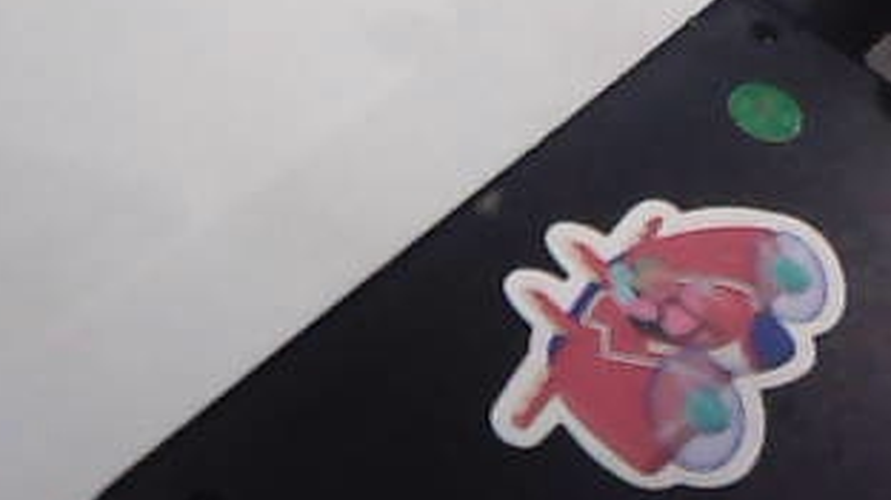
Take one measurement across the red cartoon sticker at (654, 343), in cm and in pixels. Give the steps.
Real size ≈ 3.4 cm
Edges: (530, 330), (811, 360)
Apparent size = √((811 - 530)² + (360 - 330)²) = 283 px
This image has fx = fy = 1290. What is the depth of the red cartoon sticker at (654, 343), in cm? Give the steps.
Distance = focal length × real size / apparent size = 1290 × 3.4 / 283 = 15.5 cm
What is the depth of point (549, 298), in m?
0.149
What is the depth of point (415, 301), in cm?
14.4
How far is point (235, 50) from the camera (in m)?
0.190
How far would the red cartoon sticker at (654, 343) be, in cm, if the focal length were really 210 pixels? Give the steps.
Distance = focal length × real size / apparent size = 210 × 3.4 / 283 = 2.5 cm
